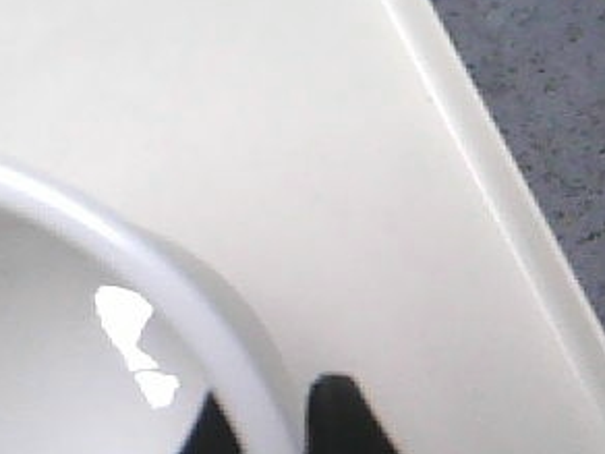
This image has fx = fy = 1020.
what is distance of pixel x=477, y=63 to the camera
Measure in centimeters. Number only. 34.0
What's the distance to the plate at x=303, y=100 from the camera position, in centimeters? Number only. 32.4
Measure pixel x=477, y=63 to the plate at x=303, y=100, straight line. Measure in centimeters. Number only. 6.2
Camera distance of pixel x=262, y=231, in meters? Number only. 0.312
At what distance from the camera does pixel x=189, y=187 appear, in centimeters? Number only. 31.1
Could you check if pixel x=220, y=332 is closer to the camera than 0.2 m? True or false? True.
